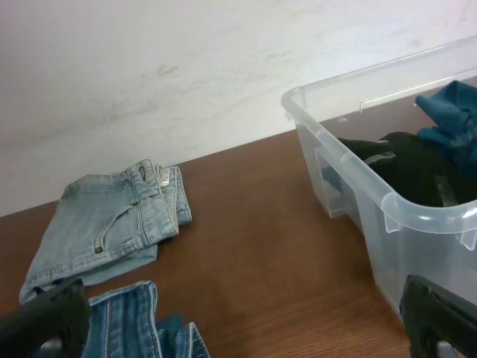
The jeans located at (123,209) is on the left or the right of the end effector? Left.
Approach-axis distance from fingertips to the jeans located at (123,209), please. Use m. 0.335 m.
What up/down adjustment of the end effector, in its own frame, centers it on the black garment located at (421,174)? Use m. Down 0.054 m.
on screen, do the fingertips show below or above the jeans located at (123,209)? Below.
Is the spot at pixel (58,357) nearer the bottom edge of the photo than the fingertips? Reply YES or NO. YES.
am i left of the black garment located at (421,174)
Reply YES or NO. YES.
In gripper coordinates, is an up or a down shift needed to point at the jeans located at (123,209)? Down.
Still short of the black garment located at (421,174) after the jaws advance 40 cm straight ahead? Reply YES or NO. NO.
